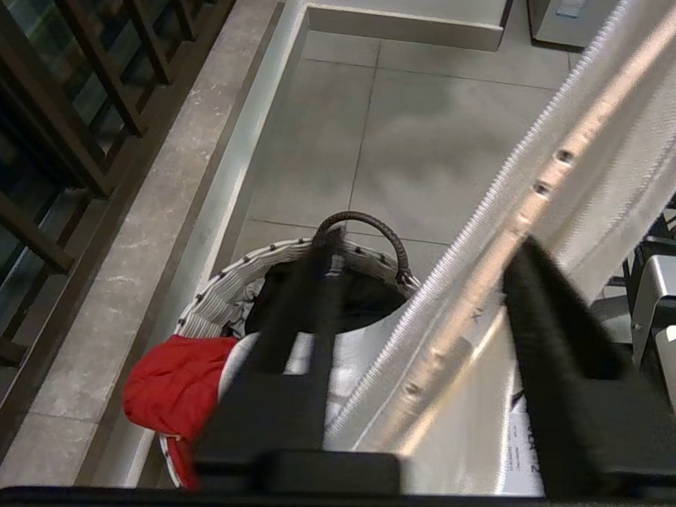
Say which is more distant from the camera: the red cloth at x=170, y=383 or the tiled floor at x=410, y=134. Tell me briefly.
The tiled floor is deeper.

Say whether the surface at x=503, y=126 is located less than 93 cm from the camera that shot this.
No.

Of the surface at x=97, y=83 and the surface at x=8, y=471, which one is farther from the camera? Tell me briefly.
It's the surface at x=97, y=83.

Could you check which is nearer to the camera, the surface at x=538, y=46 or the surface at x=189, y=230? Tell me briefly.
The surface at x=189, y=230 is in front.

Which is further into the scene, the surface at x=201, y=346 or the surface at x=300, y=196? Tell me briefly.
That would be the surface at x=300, y=196.

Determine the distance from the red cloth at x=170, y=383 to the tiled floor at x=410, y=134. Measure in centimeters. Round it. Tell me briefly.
approx 92 cm

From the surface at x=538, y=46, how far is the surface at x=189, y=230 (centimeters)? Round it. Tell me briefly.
Just about 124 cm.

